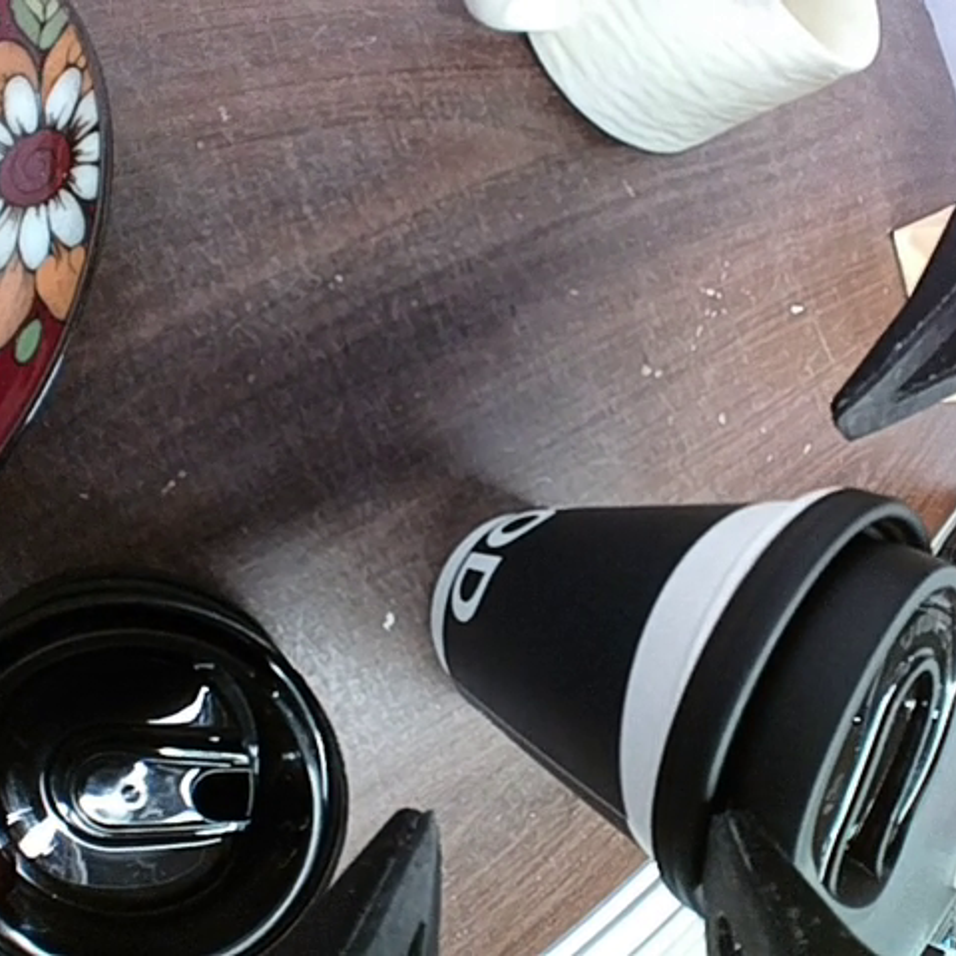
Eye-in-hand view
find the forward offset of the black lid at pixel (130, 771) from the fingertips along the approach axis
1.3 cm
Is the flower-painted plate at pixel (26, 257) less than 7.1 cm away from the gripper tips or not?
no
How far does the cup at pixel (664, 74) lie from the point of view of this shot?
17.5 cm
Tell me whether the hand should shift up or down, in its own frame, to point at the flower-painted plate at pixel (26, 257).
up
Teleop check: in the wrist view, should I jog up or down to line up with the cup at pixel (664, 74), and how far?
up: 13.2 cm
